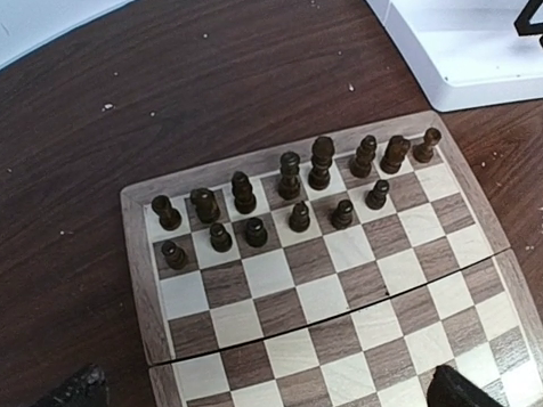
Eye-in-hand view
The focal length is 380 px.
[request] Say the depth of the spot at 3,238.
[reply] 30.6 cm
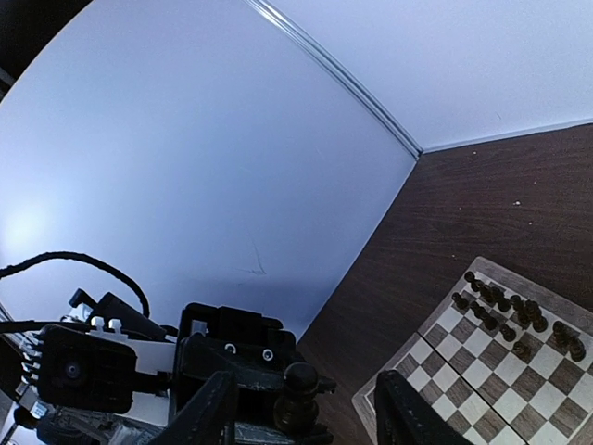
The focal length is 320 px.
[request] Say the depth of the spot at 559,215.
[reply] 34.4 cm
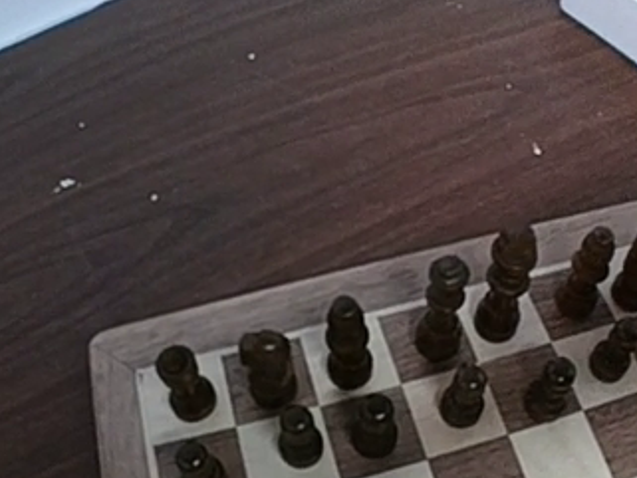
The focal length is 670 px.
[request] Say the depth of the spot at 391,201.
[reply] 32.3 cm
